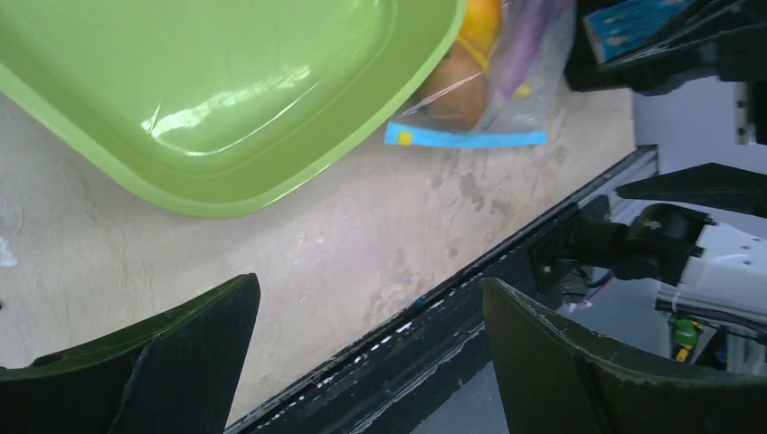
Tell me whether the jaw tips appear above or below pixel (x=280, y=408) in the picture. above
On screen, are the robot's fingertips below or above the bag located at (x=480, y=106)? below
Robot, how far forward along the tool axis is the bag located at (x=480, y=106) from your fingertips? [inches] 8.7
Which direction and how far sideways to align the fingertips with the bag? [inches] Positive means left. -3.5
